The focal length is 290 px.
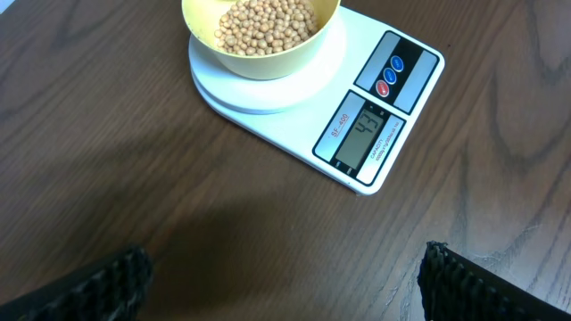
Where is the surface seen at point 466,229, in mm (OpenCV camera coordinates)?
(141, 54, 226)

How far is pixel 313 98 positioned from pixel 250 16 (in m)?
0.093

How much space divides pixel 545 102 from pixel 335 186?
0.203 meters

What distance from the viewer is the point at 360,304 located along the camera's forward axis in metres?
0.215

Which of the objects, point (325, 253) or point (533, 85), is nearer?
point (325, 253)

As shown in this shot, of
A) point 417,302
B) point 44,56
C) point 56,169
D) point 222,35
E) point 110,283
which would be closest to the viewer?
point 110,283

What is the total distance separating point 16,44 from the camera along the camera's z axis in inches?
13.06

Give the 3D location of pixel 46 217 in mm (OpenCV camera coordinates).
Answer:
(-218, 51, 260)

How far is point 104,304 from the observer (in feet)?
0.256

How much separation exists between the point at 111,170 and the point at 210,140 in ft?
0.318

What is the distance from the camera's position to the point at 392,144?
0.785 feet

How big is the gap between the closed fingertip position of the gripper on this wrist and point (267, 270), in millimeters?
144

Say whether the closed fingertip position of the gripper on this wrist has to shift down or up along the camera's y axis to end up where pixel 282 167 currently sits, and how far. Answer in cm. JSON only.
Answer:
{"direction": "up", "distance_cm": 2.8}

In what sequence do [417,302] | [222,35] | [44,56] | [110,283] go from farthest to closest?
[44,56] > [222,35] > [417,302] > [110,283]

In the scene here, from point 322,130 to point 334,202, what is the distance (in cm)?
6.1

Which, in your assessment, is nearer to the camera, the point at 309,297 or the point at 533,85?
the point at 309,297

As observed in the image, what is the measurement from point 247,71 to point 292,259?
0.151m

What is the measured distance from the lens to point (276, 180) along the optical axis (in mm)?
252

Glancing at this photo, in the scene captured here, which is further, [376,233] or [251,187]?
[251,187]

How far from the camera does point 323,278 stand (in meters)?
0.223

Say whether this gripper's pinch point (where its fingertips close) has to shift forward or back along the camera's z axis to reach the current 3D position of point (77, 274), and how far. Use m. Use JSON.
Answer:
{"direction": "back", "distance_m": 0.025}

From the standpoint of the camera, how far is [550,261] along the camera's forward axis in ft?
0.702

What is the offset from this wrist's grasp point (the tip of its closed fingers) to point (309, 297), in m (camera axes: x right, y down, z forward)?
(0.018, 0.070, 0.125)

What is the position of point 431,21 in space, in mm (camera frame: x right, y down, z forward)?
(147, -142, 292)

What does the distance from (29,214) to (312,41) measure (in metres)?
0.292

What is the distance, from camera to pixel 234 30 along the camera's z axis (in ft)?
0.824

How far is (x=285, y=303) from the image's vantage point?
8.65 inches
